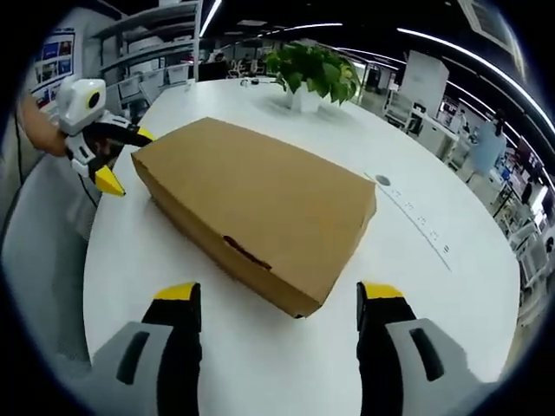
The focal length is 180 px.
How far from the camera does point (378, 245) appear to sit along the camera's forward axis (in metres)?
0.240

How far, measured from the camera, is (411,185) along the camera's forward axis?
37.0 cm

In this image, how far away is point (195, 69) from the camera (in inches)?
59.54

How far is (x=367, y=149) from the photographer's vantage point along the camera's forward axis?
1.553 feet

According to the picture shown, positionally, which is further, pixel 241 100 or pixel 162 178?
pixel 241 100

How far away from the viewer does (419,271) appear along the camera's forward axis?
0.680 feet

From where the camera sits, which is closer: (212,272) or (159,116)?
(212,272)

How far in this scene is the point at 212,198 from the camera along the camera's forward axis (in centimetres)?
14.8

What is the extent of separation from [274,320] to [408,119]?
10.942 feet

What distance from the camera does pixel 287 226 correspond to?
135 mm

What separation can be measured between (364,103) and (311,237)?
17.148 feet

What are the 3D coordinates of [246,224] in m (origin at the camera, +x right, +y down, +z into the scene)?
(-0.023, 0.015, 0.133)

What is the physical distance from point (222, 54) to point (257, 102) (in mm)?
5701

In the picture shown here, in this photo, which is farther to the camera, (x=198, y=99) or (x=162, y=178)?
(x=198, y=99)

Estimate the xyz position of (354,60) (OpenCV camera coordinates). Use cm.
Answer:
(253.7, -484.0, 429.2)

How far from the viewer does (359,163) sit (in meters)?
0.403

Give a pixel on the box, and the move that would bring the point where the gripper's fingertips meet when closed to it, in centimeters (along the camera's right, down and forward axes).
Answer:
[256,212], offset (-2.9, -4.9, 1.4)

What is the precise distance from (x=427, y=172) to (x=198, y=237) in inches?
25.99
